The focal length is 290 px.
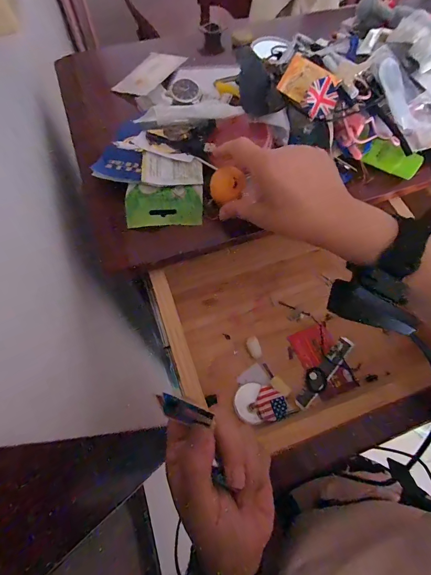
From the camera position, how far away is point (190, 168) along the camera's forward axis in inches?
12.54

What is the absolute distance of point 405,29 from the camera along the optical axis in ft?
1.133

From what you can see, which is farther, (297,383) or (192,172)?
(297,383)

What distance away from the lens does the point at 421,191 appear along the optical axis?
1.292 feet

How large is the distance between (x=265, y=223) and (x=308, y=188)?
51 mm

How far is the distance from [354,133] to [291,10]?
3.156ft

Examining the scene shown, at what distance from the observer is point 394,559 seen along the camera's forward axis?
0.256m

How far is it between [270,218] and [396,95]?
0.201 m

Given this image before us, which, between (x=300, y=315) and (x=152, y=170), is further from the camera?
(x=300, y=315)

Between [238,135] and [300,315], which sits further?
[300,315]

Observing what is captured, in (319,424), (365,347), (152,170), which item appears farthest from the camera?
(365,347)

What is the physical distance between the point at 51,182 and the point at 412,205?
18.46 inches

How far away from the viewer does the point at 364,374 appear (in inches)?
14.64

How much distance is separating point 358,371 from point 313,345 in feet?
0.201

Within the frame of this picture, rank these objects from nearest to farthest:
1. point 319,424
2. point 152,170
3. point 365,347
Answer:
point 152,170 < point 319,424 < point 365,347

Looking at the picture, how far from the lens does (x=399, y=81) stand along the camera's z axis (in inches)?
12.58

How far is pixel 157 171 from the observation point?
314mm

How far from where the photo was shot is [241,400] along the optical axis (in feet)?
1.151

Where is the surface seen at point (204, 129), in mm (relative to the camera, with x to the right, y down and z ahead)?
(-13, -180, 335)

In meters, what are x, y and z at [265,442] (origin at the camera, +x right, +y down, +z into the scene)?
(0.055, 0.172, 0.325)

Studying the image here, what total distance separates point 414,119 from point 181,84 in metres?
0.281

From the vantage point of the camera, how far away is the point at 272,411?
341mm

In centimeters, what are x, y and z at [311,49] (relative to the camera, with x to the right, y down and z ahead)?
(11.8, -29.3, 36.1)
